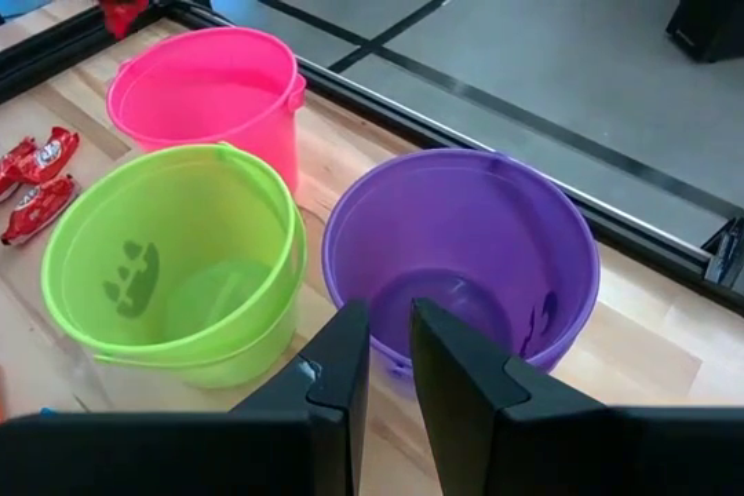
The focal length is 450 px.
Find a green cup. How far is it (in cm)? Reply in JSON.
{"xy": [175, 256], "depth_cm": 35.5}
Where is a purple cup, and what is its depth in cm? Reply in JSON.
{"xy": [455, 229], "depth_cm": 33.0}
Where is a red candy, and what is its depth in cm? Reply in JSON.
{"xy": [50, 197], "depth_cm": 42.2}
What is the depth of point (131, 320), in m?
0.320
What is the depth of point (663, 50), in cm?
190.6
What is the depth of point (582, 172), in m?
1.538
